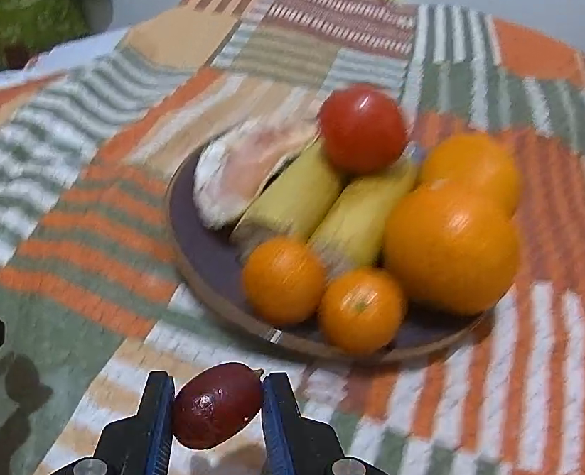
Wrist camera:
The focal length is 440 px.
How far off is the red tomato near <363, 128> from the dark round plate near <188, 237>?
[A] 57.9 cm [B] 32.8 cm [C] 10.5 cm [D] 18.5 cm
C
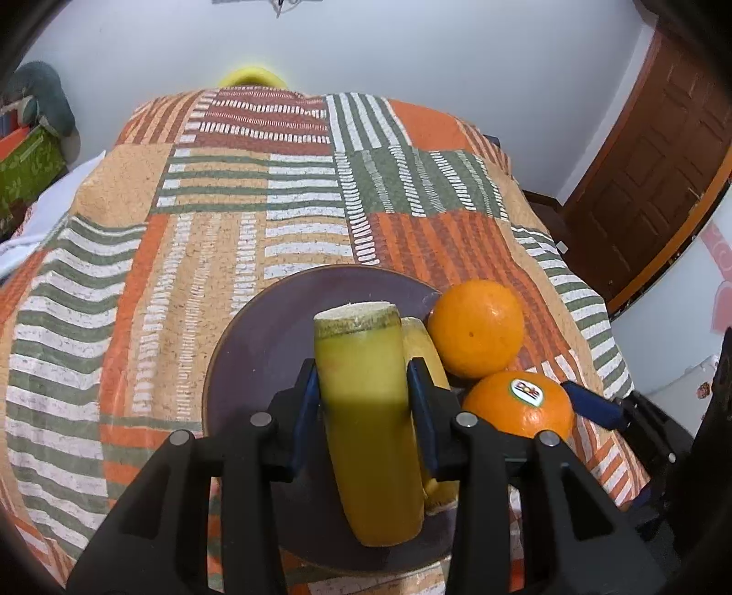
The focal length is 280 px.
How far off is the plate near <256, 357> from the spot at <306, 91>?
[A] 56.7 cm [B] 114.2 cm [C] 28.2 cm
B
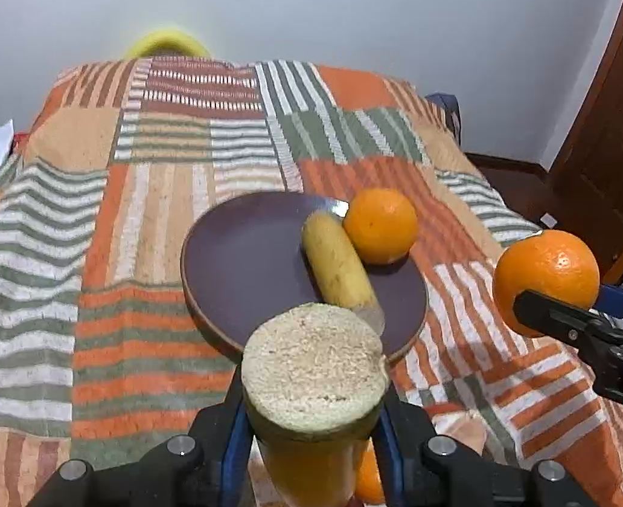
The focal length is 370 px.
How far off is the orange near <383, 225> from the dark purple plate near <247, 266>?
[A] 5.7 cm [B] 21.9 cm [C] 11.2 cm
C
